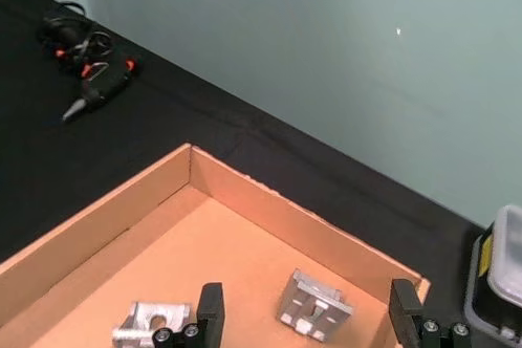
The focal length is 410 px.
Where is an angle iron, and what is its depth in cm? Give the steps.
Location: (312, 305)
Opposite edges: (282, 293), (343, 324)
Span in pixels = √((343 - 282)² + (324 - 293)²) = 68 px
Real span ≈ 4.0 cm
Distance from the camera = focal length × real span / span in pixels = 410 × 4.0 / 68 = 24.1 cm
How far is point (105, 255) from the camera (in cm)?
27.5
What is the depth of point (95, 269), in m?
0.266
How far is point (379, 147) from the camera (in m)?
0.707
